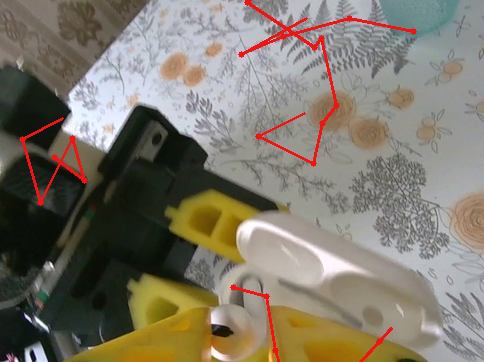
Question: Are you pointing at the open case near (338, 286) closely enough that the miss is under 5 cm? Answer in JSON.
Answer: {"result": true}

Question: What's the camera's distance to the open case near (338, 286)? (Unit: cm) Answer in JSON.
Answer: {"result_cm": 9.4}

